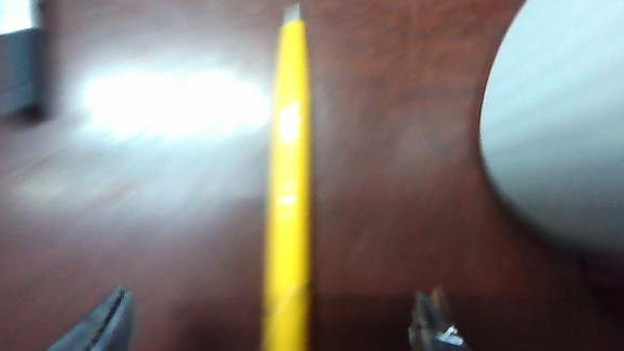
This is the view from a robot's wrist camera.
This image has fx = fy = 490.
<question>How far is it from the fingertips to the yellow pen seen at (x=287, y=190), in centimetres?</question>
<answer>That's about 3.8 cm.</answer>
